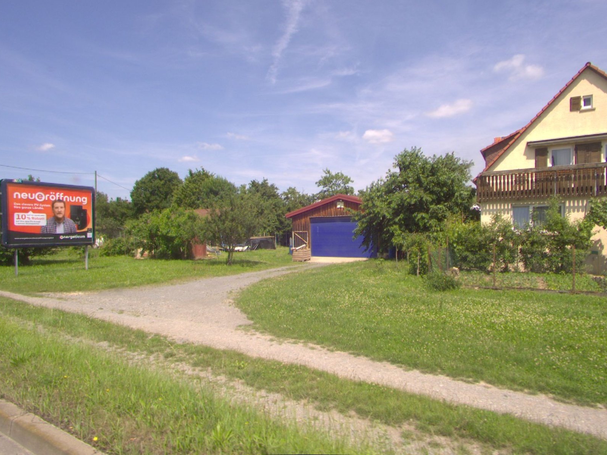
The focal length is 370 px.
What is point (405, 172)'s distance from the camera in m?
24.0

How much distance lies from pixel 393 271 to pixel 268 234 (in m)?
32.8

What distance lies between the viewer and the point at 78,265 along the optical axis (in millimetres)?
21261

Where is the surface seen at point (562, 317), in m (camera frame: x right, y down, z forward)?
(5.36, 1.79, 7.64)

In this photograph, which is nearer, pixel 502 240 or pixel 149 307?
pixel 149 307

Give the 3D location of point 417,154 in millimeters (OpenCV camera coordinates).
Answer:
(7386, -4561, 24088)

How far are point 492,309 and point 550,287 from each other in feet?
21.1

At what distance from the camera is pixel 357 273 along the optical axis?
15683mm

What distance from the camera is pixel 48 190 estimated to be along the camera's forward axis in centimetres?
1729

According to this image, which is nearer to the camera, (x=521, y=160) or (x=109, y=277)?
(x=109, y=277)

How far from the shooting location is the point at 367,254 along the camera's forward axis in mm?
29354

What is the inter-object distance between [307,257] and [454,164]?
481 inches

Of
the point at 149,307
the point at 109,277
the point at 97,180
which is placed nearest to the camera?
the point at 149,307

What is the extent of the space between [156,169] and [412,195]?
2111 inches

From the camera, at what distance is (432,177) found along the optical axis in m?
22.3

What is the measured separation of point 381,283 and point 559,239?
786 cm

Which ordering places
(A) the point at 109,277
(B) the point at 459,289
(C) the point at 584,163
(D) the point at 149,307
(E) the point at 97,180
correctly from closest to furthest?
(D) the point at 149,307 < (B) the point at 459,289 < (A) the point at 109,277 < (C) the point at 584,163 < (E) the point at 97,180

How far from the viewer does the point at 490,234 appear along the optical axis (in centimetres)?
1629

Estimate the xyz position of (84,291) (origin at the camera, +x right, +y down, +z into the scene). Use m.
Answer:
(-7.78, 2.18, 13.26)

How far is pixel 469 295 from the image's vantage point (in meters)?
10.5

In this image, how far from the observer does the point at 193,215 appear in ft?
70.2

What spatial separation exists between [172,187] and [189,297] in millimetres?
54458

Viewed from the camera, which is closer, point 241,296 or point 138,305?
point 138,305
